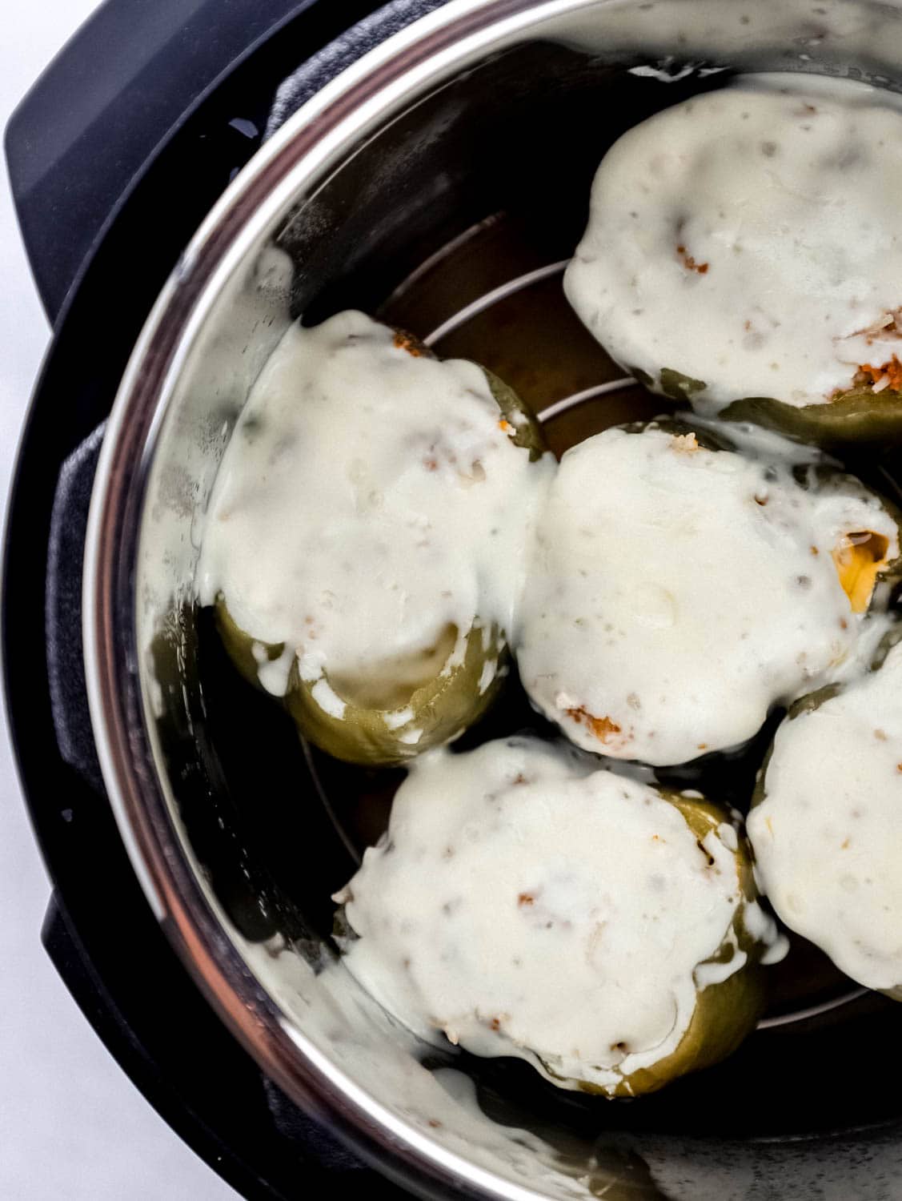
Guess how far the orange filling at (x=860, y=564) is from the lens. Answer: ~390 mm
What distance separates the surface at (x=281, y=1026) from the surface at (x=503, y=783)? Answer: ~71 mm
Range to the melted white cheese at (x=541, y=910)? Answer: ~373 mm
From this vantage point, how far off is the surface at (x=281, y=1026)? Answer: ~343 mm
Please tell me the depth of the surface at (x=874, y=725) as seen from the camera. Answer: ~377 mm
please estimate depth for the surface at (x=407, y=378) Answer: ~379 mm
So how far is the orange filling at (x=860, y=564) from the melted white cheese at (x=541, y=910)? Answer: ~99 mm
distance from camera to the surface at (x=503, y=783)? Answer: ~383 mm
